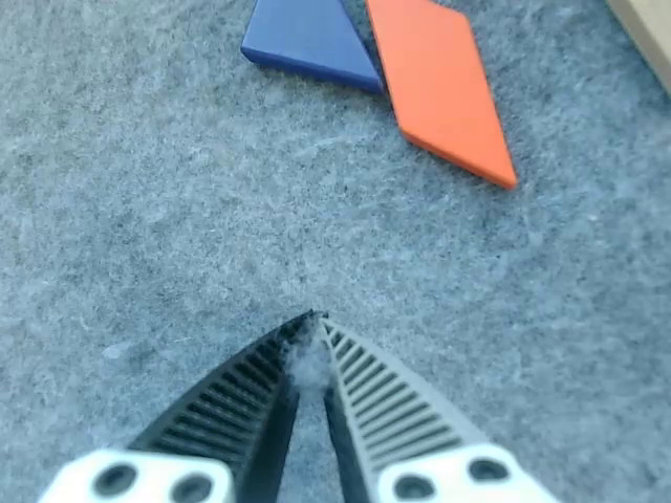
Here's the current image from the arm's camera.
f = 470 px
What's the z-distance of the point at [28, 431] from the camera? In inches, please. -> 6.6 in
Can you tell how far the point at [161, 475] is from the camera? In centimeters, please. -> 7.2 cm
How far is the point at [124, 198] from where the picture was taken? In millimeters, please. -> 164 mm
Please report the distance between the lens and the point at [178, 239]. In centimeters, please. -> 15.7 cm
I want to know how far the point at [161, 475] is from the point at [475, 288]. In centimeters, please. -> 8.9 cm
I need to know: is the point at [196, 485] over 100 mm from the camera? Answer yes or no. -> no
